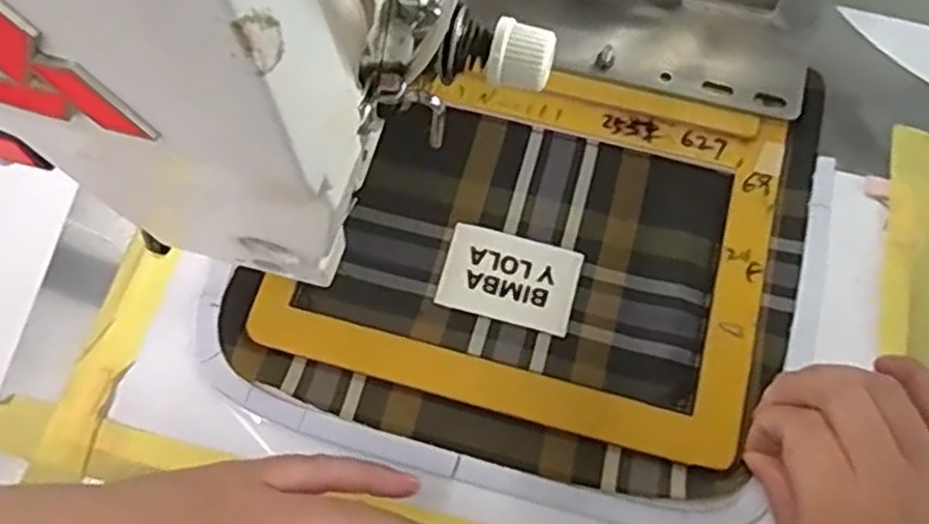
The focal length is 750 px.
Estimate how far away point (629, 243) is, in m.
0.34
